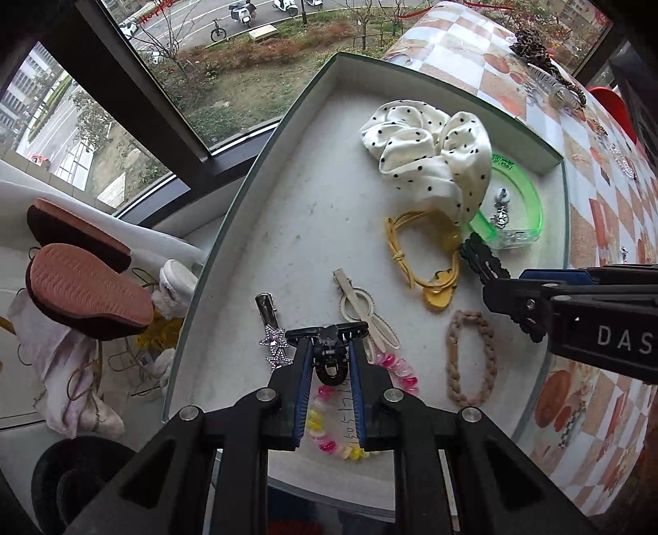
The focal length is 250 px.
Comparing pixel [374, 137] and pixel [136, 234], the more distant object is pixel [136, 234].
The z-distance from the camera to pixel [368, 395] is 8 cm.
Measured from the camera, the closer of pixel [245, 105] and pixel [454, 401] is pixel [454, 401].
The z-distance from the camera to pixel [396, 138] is 13 cm.
